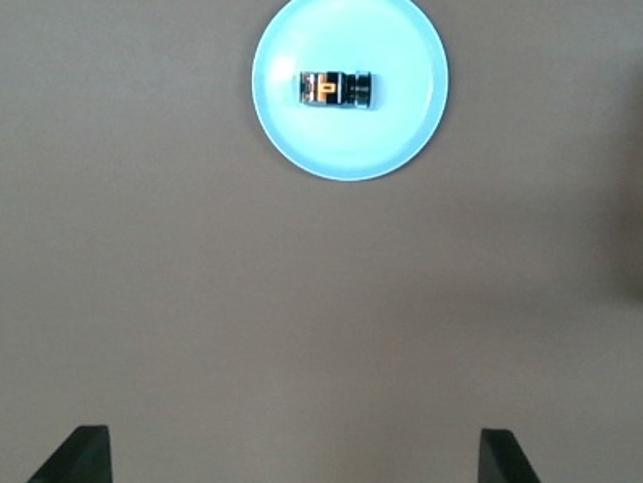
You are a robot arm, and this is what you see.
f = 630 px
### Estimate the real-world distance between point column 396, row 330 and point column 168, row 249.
0.25 m

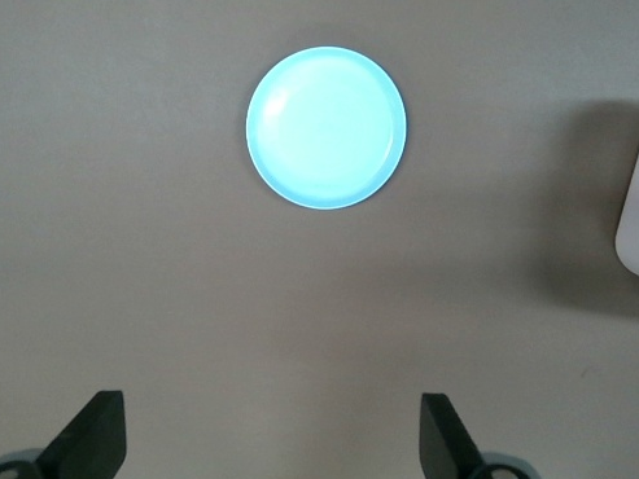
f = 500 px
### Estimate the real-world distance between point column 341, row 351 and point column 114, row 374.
0.31 m

